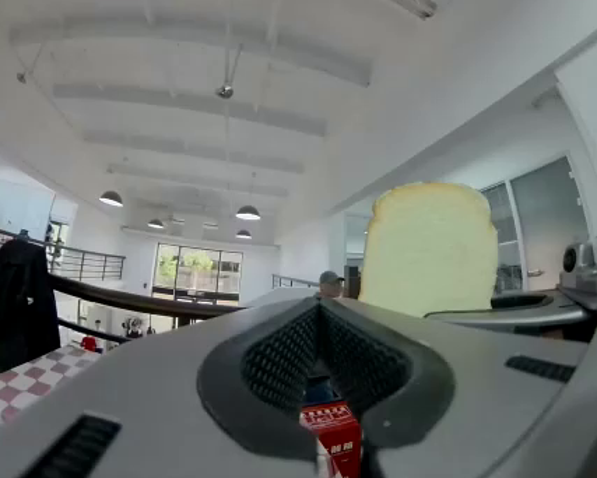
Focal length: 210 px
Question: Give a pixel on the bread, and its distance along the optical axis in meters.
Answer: (427, 249), 0.14 metres

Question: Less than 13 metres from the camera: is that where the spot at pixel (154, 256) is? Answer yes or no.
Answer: yes

